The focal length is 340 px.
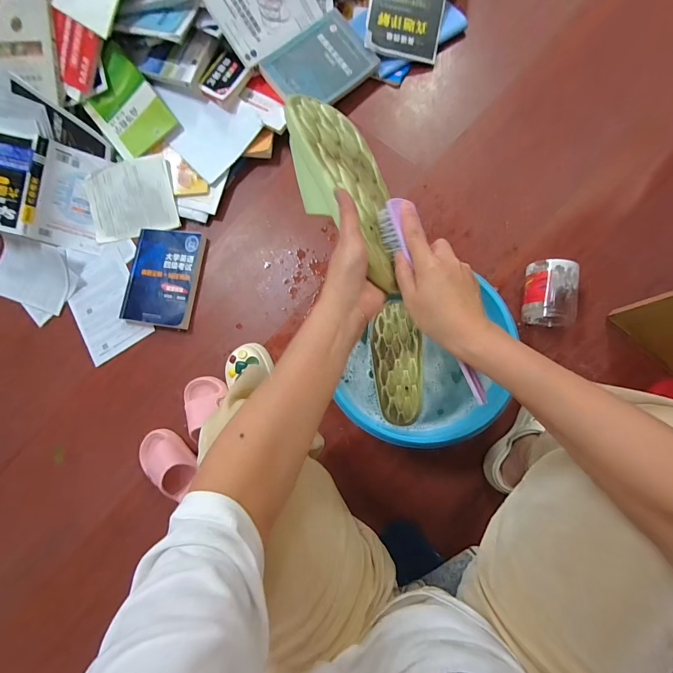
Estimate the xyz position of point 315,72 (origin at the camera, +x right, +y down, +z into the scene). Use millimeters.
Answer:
(-54, -678, 868)

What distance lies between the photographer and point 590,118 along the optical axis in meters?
0.853

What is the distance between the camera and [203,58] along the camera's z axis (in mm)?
849

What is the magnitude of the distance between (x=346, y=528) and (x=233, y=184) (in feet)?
2.806

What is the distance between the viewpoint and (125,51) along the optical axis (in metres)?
0.849

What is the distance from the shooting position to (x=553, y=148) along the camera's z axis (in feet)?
2.722

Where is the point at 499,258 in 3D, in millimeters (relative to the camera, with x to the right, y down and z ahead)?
(387, -187, 803)

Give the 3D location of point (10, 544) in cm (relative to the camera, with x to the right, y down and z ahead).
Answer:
(-86.5, 55.0, 89.4)

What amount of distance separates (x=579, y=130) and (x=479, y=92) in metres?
0.266

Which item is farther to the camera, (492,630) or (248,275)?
(248,275)

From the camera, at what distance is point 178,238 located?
889 millimetres

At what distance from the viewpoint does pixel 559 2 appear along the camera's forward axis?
903 mm

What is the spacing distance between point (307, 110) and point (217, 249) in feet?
1.901

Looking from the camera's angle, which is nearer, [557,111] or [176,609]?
[176,609]

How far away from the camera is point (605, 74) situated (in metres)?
0.866

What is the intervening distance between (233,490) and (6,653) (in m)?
1.185

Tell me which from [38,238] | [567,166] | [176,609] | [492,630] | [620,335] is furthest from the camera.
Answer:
[38,238]

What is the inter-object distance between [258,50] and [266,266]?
538 millimetres

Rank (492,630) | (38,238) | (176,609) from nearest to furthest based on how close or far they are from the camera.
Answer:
(176,609) → (492,630) → (38,238)

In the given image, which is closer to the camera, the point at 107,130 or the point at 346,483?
the point at 346,483

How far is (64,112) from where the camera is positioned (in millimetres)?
881

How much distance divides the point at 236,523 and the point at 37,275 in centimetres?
109.3

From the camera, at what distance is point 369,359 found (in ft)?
2.296
